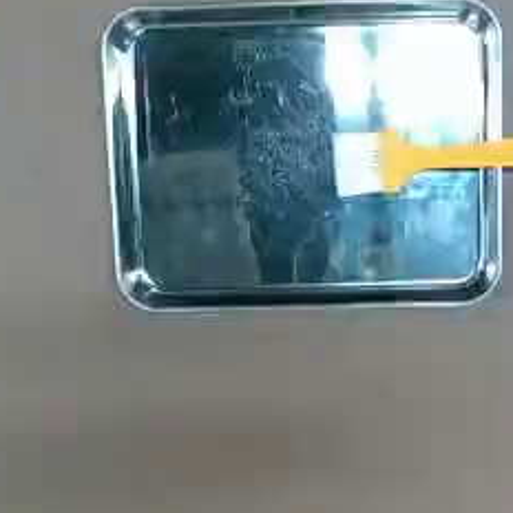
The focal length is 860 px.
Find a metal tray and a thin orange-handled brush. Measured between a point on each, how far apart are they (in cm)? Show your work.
Metal tray: at (231, 98), depth ≈ 58.7 cm
Thin orange-handled brush: at (383, 160), depth ≈ 58.7 cm
Gap in the image plane ≈ 11.3 cm
Depth gap = 58.7 - 58.7 = 0.0 cm
Straight-line distance = √(gap in the image plane² + depth gap²) = √(11.3² + 0.0²) = 11.3 cm
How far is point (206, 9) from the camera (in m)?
0.573
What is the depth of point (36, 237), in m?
0.606
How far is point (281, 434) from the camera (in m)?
0.625
